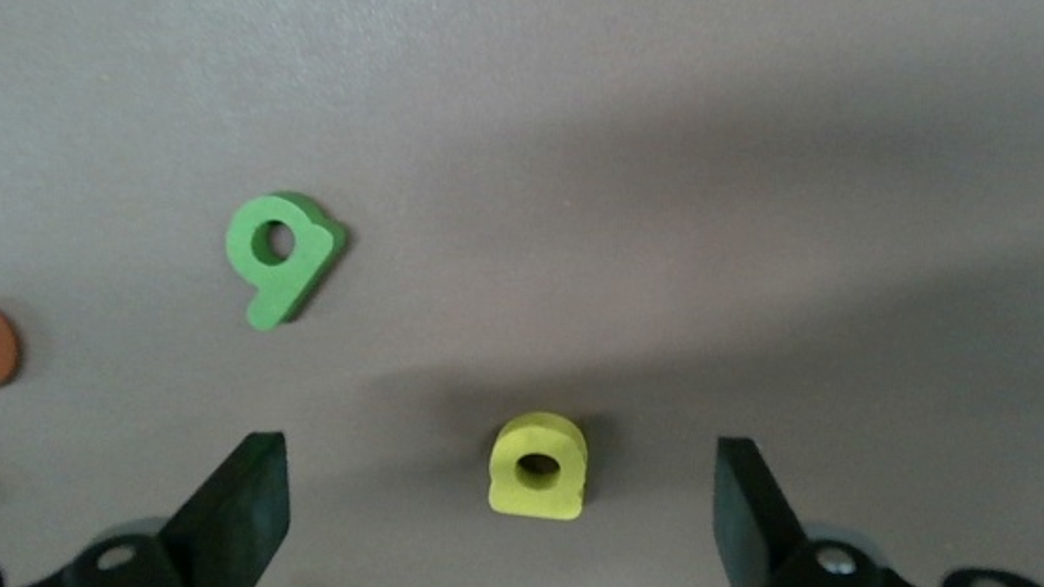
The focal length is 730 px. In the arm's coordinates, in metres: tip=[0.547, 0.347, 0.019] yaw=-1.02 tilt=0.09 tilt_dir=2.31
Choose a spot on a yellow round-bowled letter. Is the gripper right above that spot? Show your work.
Yellow round-bowled letter: pixel (537, 467)
Spot straight below the gripper: (520, 413)
Gap right in the picture ≈ 0.004 m
Gap up in the picture ≈ -0.017 m
Picture right, in the arm's axes = (cos(yaw), sin(yaw)) = (cos(-1.02), sin(-1.02)) = (0.523, -0.852)
Picture up, in the arm's axes = (-sin(yaw), cos(yaw)) = (0.852, 0.523)
Move = gap right · picture right + gap up · picture up = 0.004 · (0.523, -0.852) + (-0.017) · (0.852, 0.523) = (-0.012, -0.012) m
Goal = tip + move = (0.547, 0.347) + (-0.012, -0.012) = (0.535, 0.335) m
Length of the move = √((-0.012)² + (-0.012)²) = 0.017 m
Lined up (within 0.02 m)? 0.017 < 0.02, so yes
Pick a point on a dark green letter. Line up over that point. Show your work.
Dark green letter: pixel (282, 255)
Spot straight below the gripper: (520, 413)
Gap right in the picture ≈ -0.060 m
Gap up in the picture ≈ 0.039 m
Picture right, in the arm's axes = (cos(yaw), sin(yaw)) = (cos(-1.02), sin(-1.02)) = (0.523, -0.852)
Picture up, in the arm's axes = (-sin(yaw), cos(yaw)) = (0.852, 0.523)
Move = gap right · picture right + gap up · picture up = -0.060 · (0.523, -0.852) + 0.039 · (0.852, 0.523) = (0.002, 0.072) m
Goal = tip + move = (0.547, 0.347) + (0.002, 0.072) = (0.549, 0.419) m
Length of the move = √(0.002² + 0.072²) = 0.072 m
Already lined up (within 0.02 m)? 0.072 ≥ 0.02, so no
